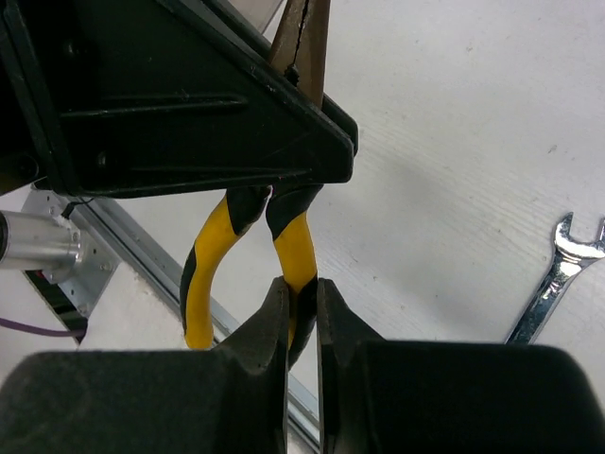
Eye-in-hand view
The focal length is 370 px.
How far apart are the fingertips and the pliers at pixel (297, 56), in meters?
0.084 meters

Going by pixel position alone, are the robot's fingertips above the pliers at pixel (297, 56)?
no

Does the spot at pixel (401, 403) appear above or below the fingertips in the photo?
below

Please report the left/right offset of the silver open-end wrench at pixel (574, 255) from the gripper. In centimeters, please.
right by 18.3 centimeters

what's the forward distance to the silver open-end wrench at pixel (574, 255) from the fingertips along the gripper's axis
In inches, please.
2.7 inches

